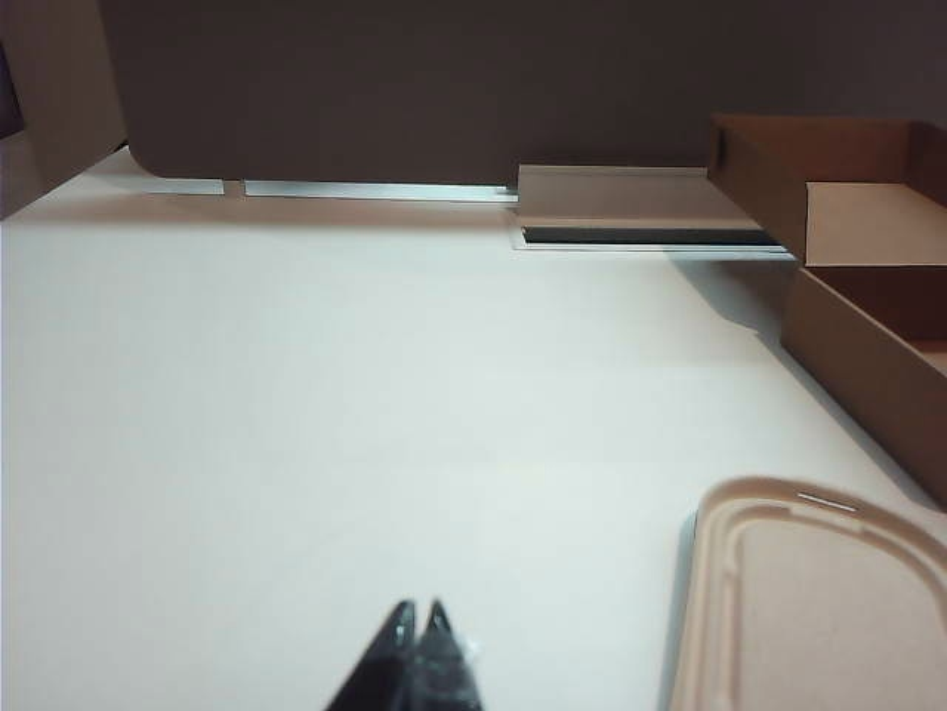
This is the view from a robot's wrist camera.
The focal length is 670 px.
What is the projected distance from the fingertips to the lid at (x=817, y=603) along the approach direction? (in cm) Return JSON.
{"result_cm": 13.9}

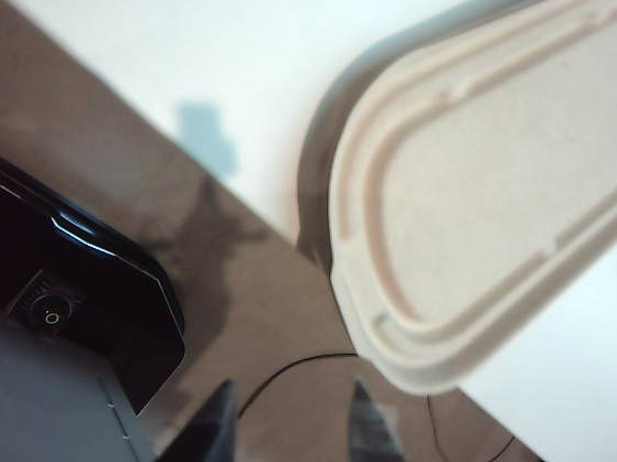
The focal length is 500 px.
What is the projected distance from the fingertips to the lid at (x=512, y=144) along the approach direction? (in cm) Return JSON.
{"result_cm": 10.5}

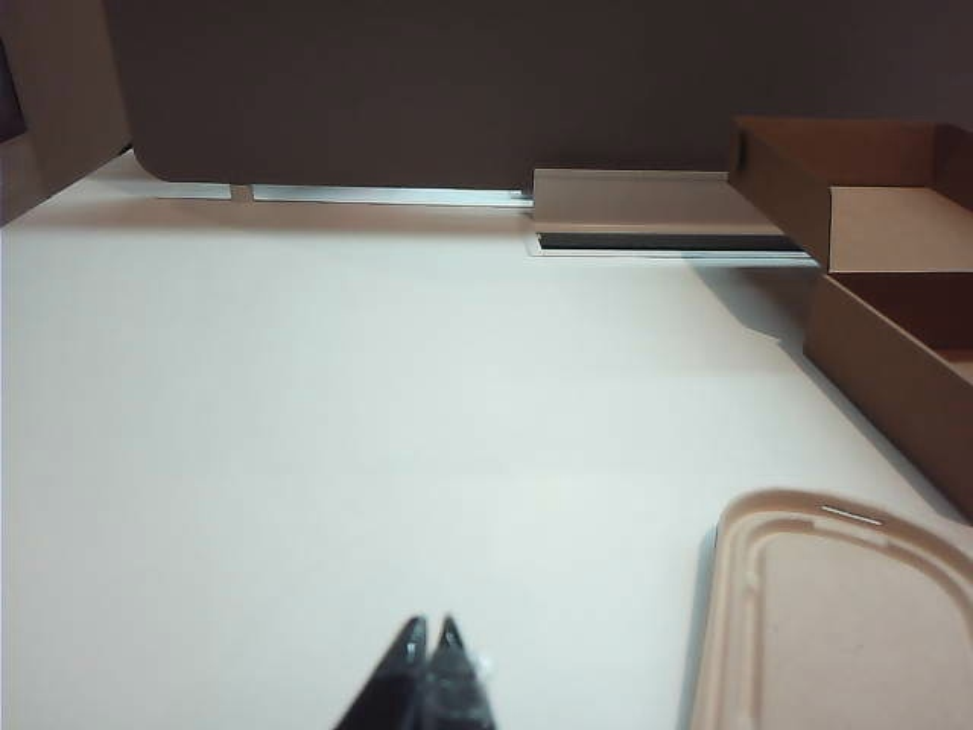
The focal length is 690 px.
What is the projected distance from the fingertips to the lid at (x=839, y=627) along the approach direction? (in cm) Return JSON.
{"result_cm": 13.4}

